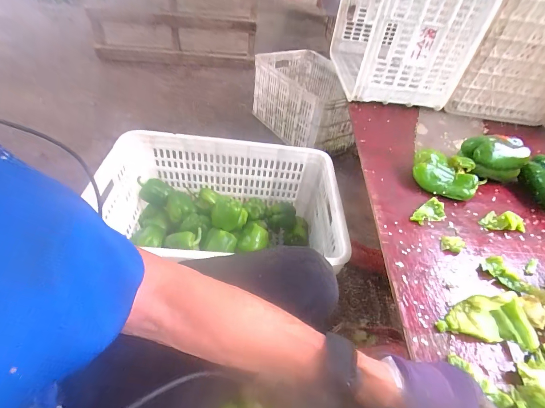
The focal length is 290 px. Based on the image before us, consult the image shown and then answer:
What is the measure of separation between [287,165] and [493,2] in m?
0.646

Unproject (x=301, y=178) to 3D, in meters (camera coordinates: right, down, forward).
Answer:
(0.081, -0.072, 0.817)

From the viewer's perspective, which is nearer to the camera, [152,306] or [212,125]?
[152,306]

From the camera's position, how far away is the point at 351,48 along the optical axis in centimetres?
112.9

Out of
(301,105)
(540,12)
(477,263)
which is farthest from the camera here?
(301,105)

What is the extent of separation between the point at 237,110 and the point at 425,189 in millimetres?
1111

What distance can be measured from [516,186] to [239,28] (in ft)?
5.034

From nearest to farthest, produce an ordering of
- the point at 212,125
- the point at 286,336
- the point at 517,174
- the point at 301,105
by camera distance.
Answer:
the point at 286,336, the point at 517,174, the point at 301,105, the point at 212,125

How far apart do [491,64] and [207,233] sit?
35.48 inches

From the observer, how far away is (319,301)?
316 mm

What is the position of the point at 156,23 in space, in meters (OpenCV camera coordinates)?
(-0.666, -1.037, 1.641)

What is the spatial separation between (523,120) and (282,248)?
0.975m

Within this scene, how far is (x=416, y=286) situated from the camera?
1.373ft

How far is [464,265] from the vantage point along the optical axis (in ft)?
1.491

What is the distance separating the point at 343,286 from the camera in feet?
2.698

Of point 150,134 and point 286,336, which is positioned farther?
point 150,134

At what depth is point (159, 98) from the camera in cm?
149.7

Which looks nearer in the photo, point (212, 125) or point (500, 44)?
point (500, 44)

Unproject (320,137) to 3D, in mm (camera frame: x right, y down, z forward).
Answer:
(208, -290, 1244)

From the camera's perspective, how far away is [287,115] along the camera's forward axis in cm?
124.6

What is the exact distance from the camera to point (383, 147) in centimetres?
71.5

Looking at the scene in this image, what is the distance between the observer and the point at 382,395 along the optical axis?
244mm

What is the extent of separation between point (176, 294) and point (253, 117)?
4.228 feet
